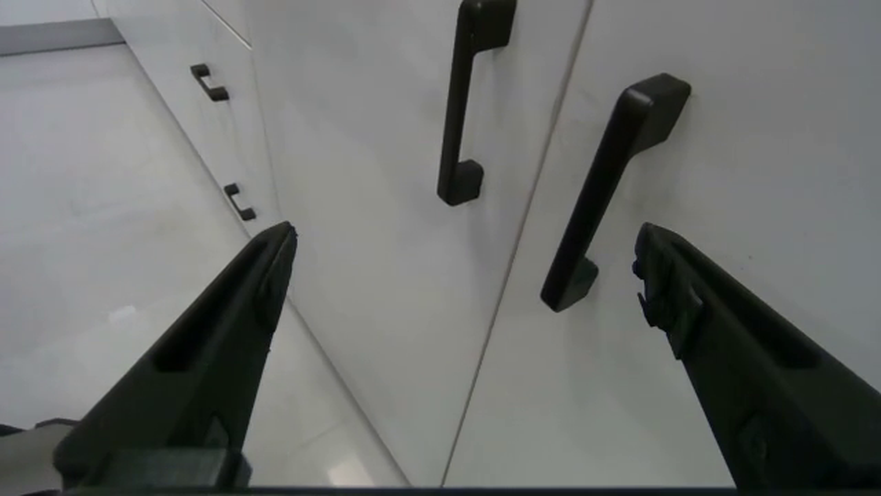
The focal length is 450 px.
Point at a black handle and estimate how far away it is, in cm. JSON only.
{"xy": [650, 104], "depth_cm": 12.3}
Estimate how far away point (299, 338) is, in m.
0.789
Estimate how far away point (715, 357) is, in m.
0.086
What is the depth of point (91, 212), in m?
1.025
